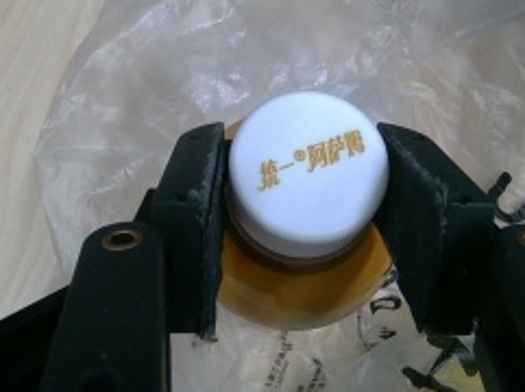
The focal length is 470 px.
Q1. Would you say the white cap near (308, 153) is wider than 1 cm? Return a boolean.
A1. true

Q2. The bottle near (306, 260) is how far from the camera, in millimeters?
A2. approx. 93 mm

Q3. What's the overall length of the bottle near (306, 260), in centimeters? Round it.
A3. approx. 5 cm

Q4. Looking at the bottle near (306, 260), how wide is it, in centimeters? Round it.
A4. approx. 3 cm

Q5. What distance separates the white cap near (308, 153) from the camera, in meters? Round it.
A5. approx. 0.09 m

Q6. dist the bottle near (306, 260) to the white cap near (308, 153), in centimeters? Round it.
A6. approx. 2 cm

